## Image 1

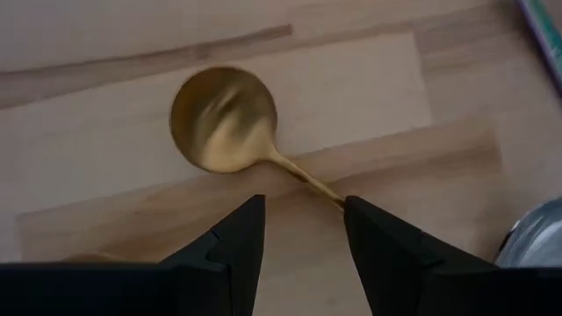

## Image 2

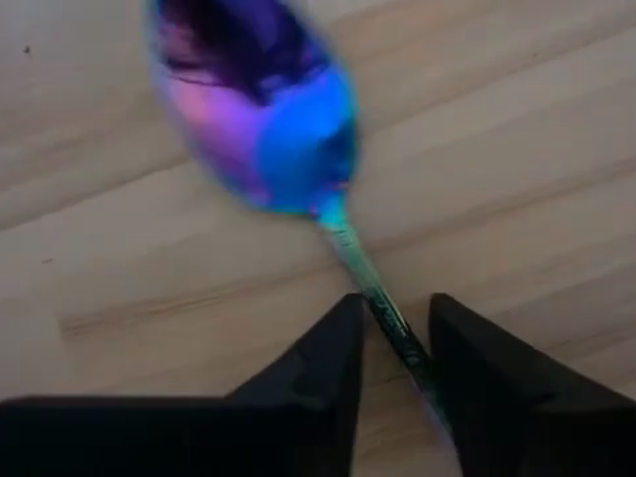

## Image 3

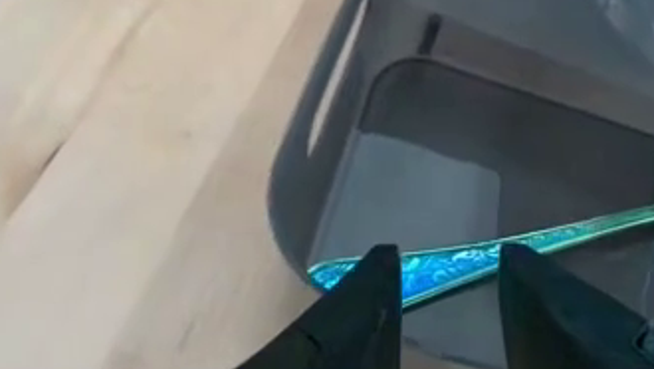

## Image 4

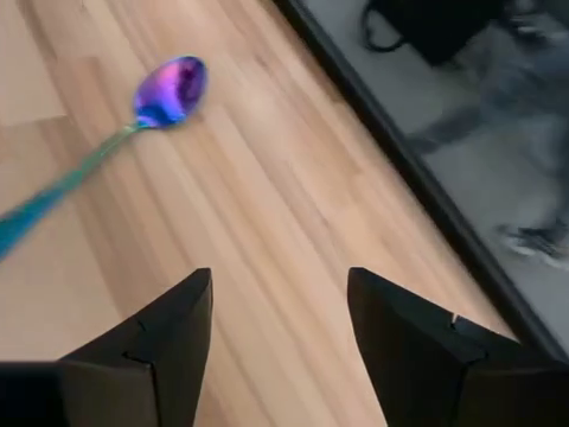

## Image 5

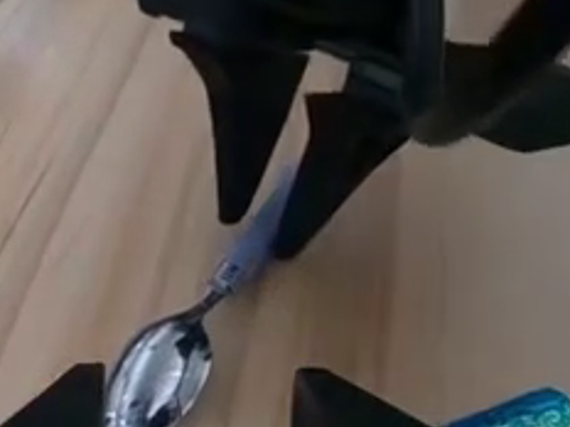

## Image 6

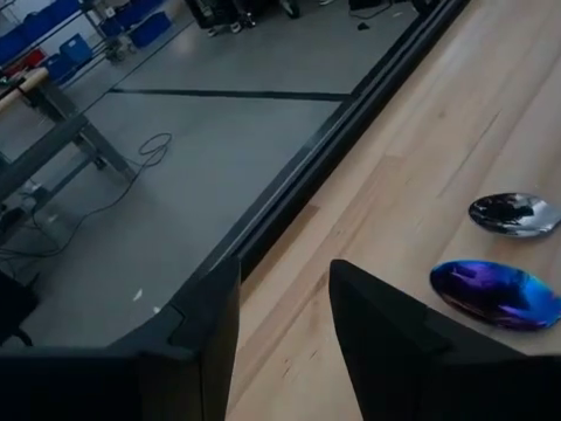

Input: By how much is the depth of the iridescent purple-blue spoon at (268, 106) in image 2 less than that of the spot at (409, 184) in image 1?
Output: 3.0 cm.
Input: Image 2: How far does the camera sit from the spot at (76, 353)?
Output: ~11.5 cm.
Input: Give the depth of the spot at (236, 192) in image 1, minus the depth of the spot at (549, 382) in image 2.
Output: 5.5 cm.
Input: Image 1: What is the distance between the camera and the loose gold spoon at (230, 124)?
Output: ~10.5 cm.
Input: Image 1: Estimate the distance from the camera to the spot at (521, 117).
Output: ~12.2 cm.
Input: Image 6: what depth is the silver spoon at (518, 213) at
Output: ~26.1 cm.
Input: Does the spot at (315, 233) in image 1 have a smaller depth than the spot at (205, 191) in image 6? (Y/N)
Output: Y.
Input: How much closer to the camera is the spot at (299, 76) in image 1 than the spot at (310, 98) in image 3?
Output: 2.3 cm.
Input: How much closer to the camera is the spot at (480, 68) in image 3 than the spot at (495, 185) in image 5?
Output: 10.3 cm.
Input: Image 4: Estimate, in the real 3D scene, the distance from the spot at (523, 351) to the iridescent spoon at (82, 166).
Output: ~25.3 cm.
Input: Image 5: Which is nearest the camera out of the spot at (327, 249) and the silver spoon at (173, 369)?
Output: The silver spoon at (173, 369).
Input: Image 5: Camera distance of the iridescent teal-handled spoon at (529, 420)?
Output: ~26.4 cm.
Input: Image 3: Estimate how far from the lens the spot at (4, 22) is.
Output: ~23.7 cm.
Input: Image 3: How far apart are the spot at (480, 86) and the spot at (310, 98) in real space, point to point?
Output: ~12.6 cm.
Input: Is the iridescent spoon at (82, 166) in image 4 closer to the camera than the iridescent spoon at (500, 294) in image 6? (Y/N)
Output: N.
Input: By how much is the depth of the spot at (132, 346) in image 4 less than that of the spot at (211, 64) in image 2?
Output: 3.0 cm.
